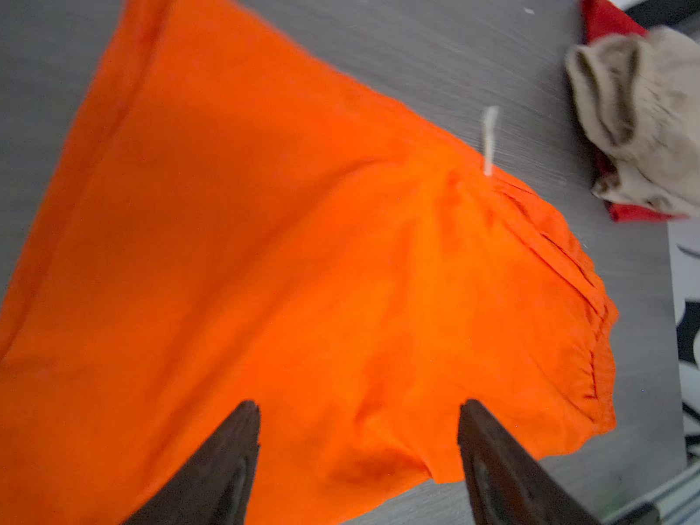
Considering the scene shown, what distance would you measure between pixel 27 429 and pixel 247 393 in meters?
0.104

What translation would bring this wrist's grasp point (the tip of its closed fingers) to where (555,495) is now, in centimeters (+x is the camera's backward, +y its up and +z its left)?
(3.5, 0.4, -4.1)

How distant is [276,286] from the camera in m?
0.204

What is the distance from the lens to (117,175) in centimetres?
17.3

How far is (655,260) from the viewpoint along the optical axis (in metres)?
0.492

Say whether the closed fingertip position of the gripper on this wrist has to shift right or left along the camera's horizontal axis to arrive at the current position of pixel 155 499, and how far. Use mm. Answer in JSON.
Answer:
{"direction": "left", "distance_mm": 40}

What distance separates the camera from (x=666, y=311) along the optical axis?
0.497 metres

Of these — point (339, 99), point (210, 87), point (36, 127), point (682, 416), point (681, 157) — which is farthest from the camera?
point (682, 416)

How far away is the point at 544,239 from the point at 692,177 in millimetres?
249

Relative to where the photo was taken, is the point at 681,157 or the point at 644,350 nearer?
the point at 681,157

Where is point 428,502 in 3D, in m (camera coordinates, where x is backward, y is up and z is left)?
(-0.258, -0.192, -0.068)

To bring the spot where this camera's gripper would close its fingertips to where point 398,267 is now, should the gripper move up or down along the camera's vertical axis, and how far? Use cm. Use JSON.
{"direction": "up", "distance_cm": 4.4}

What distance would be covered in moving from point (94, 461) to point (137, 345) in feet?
0.187

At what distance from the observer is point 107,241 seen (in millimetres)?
171

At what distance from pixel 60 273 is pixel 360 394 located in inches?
7.74

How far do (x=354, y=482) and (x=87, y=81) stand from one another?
295 mm

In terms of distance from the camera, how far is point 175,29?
19.0cm

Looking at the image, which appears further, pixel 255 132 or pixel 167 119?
pixel 255 132

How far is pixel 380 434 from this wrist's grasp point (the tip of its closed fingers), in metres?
0.150

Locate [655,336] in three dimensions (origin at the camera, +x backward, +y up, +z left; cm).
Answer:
(-47.3, -11.2, -49.7)

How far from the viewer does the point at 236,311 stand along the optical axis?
194mm

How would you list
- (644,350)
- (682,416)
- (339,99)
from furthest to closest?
(682,416) > (644,350) > (339,99)

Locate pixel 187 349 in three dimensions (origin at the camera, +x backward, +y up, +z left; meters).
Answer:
(-0.182, -0.049, 0.099)

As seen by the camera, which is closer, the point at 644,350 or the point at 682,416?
the point at 644,350

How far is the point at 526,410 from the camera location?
0.298m

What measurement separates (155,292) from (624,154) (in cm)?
50.8

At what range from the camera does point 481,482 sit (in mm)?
82
